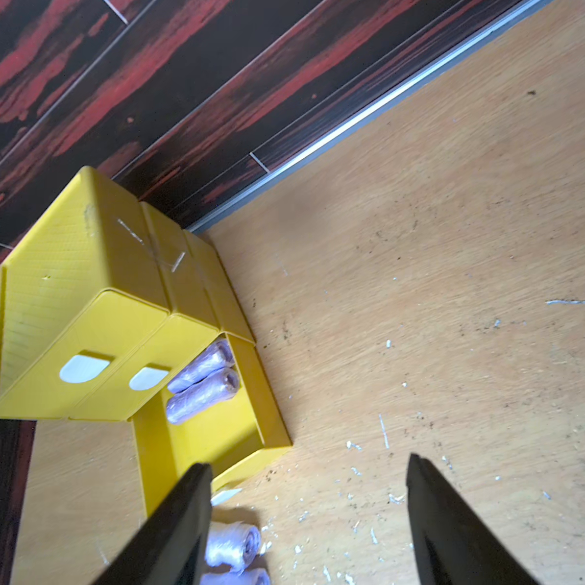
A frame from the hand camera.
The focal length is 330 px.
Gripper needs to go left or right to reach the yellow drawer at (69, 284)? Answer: left
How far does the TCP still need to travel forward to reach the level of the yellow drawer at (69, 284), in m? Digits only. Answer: 0.231
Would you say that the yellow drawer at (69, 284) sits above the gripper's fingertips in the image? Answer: yes
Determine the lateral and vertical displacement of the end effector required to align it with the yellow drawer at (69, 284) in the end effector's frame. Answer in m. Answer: 0.233 to the left; 0.053 down
